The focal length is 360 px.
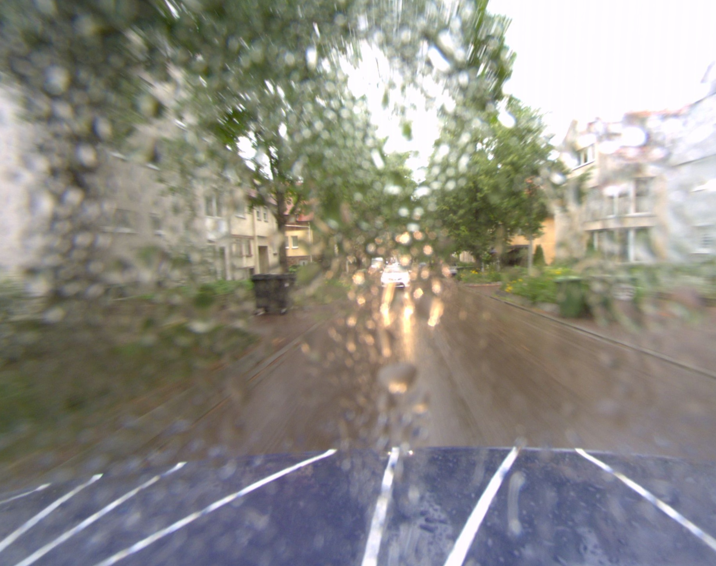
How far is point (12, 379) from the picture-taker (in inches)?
247

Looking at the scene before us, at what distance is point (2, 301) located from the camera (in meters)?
6.84

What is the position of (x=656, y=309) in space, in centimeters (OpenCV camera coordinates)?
(890, 79, 974)

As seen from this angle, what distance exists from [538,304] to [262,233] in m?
22.1

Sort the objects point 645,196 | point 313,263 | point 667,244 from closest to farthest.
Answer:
point 667,244 < point 645,196 < point 313,263

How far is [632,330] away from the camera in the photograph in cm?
742

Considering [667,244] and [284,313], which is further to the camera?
[667,244]

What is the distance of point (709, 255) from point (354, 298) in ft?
49.7

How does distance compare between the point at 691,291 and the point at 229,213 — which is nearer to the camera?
the point at 691,291

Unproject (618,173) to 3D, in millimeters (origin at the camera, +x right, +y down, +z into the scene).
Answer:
(14815, -6229, 18540)

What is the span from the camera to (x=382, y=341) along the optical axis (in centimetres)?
770

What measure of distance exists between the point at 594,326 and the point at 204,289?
13.2 metres

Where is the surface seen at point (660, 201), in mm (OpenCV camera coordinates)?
(16769, -4520, 17911)

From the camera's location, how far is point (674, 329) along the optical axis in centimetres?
711

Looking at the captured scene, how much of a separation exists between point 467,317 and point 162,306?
10033 mm

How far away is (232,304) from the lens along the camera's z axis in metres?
14.7

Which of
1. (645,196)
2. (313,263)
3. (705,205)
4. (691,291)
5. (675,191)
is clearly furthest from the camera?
(313,263)

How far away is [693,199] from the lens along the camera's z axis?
13.6m

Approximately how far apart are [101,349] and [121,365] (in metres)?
0.75

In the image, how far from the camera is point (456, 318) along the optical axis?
1037cm

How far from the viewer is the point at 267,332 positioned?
9.40 m

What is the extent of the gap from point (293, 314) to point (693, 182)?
56.6 feet
